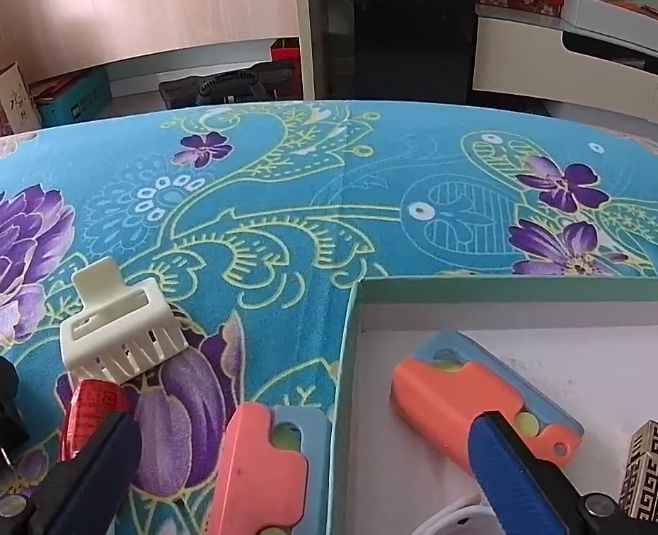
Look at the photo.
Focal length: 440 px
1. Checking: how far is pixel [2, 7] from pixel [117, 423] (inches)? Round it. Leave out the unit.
70
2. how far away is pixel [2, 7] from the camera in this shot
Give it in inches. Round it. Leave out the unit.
41
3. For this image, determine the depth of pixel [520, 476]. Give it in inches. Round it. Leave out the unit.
3
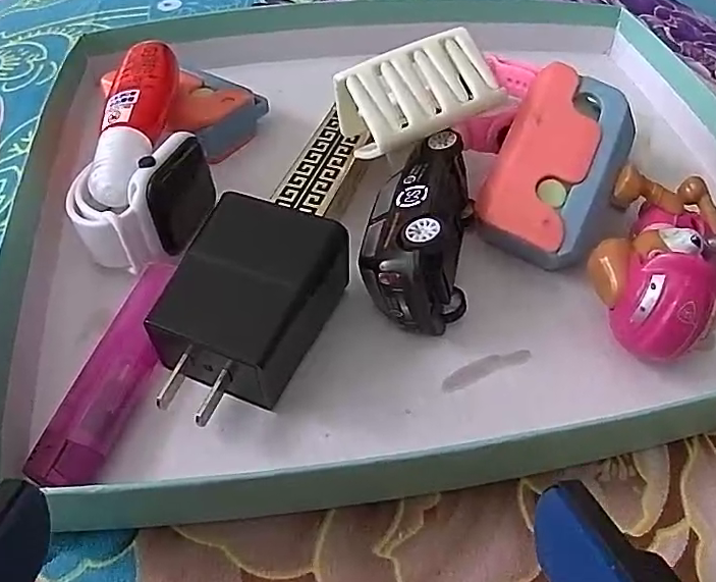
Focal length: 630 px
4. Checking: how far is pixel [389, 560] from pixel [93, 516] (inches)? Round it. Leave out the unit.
3
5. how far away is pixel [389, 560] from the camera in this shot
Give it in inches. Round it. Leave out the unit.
6
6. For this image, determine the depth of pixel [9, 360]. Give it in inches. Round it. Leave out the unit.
6
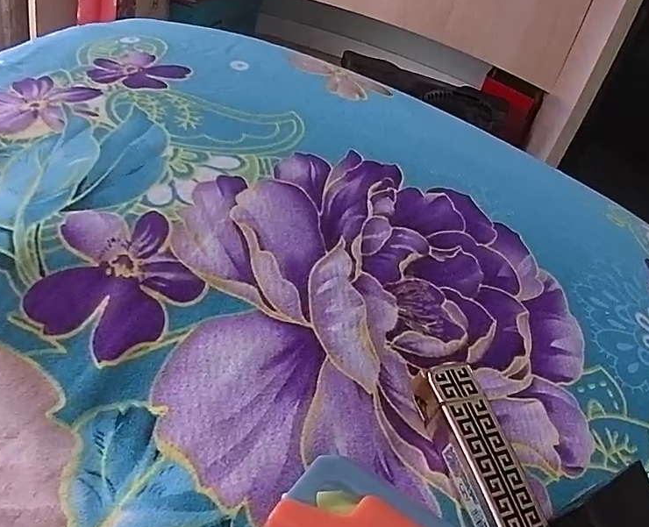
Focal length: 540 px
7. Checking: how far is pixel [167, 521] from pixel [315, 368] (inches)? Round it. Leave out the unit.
3
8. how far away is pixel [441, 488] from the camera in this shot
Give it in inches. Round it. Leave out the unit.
7
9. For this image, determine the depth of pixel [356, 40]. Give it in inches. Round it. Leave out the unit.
60
